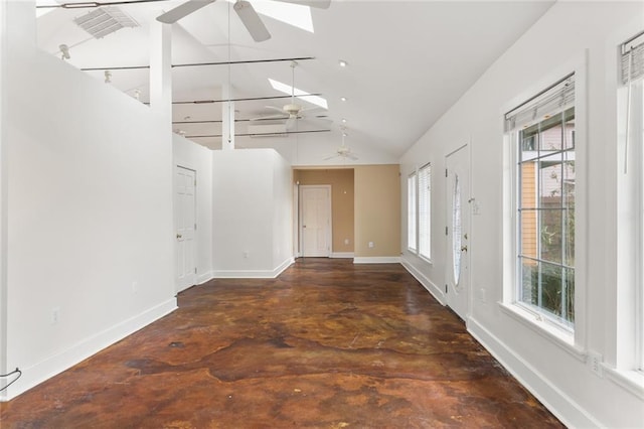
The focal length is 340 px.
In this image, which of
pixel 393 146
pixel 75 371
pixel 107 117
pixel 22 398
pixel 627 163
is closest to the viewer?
pixel 627 163

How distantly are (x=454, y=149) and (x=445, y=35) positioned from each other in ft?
5.47

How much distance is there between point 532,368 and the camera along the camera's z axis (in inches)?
95.3

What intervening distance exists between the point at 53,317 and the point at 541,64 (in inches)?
161

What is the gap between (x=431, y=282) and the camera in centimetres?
566

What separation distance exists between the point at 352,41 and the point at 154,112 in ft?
8.28

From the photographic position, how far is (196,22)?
4789 millimetres

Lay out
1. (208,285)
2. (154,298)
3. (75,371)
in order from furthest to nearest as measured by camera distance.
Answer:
(208,285)
(154,298)
(75,371)

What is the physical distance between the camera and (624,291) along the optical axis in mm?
1656

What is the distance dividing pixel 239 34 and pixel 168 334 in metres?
3.99

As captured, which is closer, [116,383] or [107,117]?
[116,383]

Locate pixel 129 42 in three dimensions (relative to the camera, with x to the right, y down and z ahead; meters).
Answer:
(-2.79, -2.49, 4.96)

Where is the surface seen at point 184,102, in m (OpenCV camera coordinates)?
(-3.06, -2.50, 7.62)

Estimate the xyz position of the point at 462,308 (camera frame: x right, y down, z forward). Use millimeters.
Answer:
(1661, 1114, 4055)

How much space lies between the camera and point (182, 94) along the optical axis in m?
7.51

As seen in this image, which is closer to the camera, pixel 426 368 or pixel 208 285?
pixel 426 368

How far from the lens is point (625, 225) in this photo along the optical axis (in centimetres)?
166

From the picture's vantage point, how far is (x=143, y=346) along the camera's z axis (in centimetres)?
333

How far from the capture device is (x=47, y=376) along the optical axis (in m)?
2.64

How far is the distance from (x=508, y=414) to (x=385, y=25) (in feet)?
10.5

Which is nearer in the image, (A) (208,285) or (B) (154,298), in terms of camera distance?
(B) (154,298)

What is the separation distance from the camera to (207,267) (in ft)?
22.2

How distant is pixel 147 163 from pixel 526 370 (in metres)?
4.27
